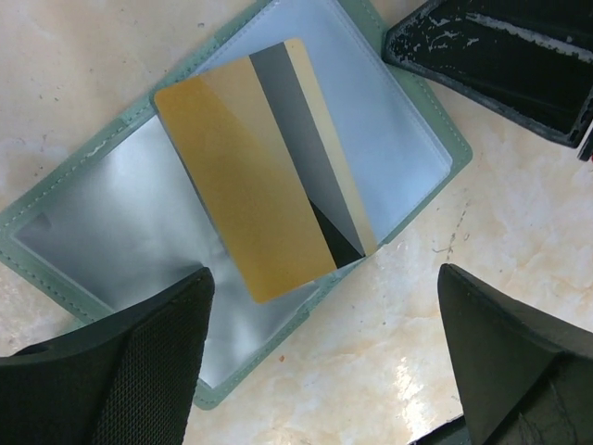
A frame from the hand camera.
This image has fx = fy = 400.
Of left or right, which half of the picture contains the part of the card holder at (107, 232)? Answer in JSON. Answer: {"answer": "left"}
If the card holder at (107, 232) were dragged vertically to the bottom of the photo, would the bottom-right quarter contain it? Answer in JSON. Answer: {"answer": "no"}
